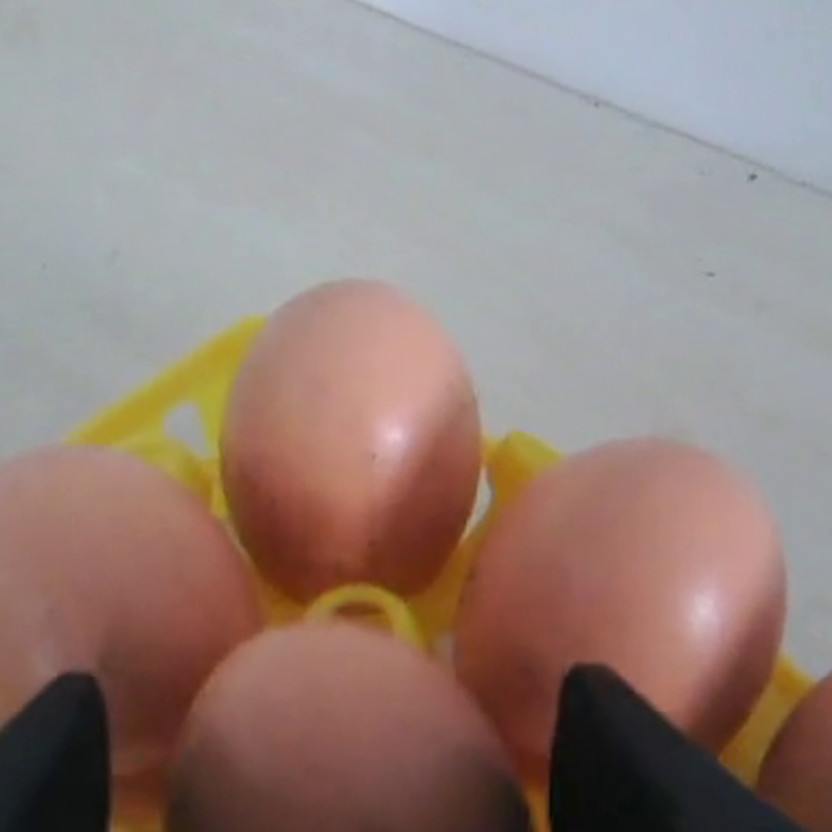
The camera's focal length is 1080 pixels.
Judging by the image, how wide do you think the brown egg seen at (349,434) is? Use centimeters. Leave out the unit. -> 4.0
